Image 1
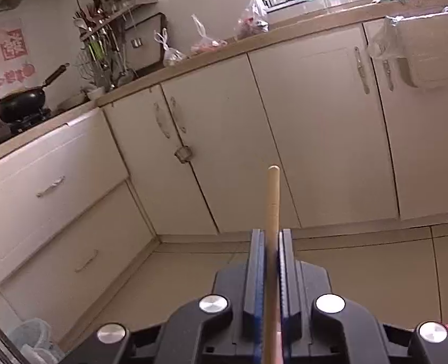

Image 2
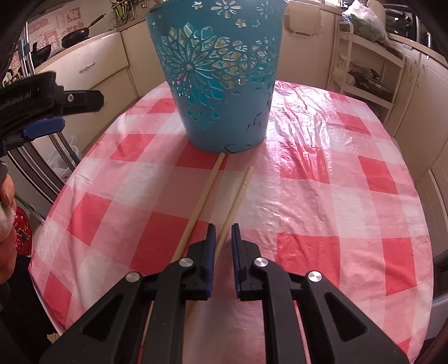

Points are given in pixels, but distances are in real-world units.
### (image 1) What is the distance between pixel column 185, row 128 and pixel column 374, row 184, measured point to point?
69.2 cm

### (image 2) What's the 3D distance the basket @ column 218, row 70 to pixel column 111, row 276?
18.3 cm

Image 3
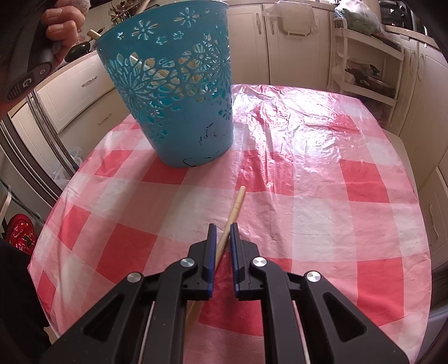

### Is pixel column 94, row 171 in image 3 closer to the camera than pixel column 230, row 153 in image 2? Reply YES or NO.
NO

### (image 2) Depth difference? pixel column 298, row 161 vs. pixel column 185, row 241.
4.2 cm

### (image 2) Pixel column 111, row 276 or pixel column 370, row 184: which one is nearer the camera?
pixel column 111, row 276

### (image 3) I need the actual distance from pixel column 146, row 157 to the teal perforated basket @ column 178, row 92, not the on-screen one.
12.1 cm

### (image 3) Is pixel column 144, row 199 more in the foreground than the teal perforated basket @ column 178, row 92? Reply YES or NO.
NO

